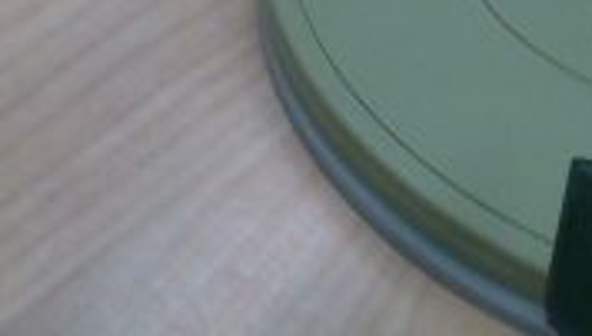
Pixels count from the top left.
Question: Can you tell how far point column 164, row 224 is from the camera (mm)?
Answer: 131

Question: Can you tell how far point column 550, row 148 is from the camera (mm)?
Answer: 135

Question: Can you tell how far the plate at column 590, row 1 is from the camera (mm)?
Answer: 153

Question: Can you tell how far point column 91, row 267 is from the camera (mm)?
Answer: 124

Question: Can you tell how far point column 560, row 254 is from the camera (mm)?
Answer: 99

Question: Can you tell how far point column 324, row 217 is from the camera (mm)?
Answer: 137

